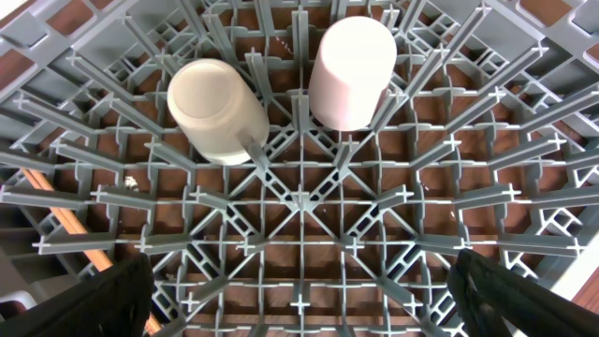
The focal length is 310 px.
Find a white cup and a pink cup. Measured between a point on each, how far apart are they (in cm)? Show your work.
White cup: pixel (215, 107), depth: about 21.8 cm
Pink cup: pixel (354, 64), depth: about 22.5 cm
Difference across the image: about 10.6 cm
Depth difference = 22.5 - 21.8 = 0.7 cm
Distance = sqrt(difference across the image^2 + depth difference^2) = sqrt(10.6^2 + 0.7^2) = 10.6 cm
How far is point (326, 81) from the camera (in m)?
0.24
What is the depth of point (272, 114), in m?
0.32
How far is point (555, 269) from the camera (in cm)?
27.8
